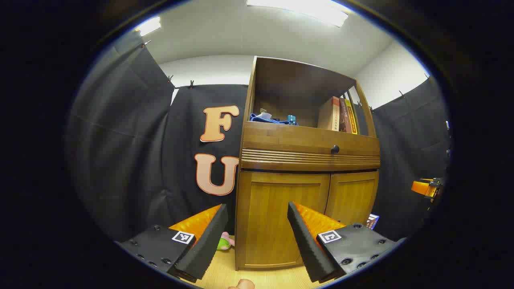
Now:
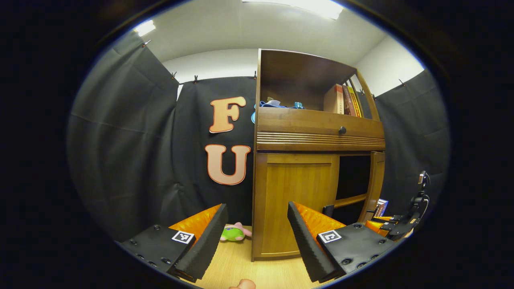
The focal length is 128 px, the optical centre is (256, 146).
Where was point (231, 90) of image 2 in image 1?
[225, 98]
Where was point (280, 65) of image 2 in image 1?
[275, 74]
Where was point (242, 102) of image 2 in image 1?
[235, 112]
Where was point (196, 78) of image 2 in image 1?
[192, 83]
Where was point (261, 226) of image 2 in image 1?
[244, 238]
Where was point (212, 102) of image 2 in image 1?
[205, 110]
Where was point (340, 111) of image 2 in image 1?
[335, 126]
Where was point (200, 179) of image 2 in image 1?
[189, 186]
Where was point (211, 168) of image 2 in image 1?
[200, 177]
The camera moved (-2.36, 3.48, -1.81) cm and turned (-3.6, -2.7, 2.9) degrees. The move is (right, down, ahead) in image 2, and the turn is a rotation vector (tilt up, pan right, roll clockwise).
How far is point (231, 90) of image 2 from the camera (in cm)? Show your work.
In image 1: (225, 98)
Lens distortion: too large to triangulate
Depth by eye ≈ 96.9 cm
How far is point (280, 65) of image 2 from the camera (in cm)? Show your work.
In image 1: (275, 74)
Lens distortion: too large to triangulate
Depth by eye ≈ 62.3 cm
